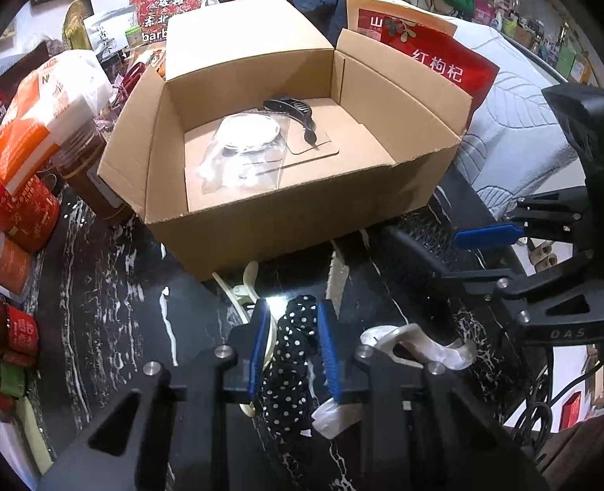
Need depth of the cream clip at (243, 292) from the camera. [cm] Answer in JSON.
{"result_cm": 17.9}
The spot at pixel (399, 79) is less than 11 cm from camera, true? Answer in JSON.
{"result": false}
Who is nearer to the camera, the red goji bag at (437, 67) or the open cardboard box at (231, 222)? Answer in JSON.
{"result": "open cardboard box"}
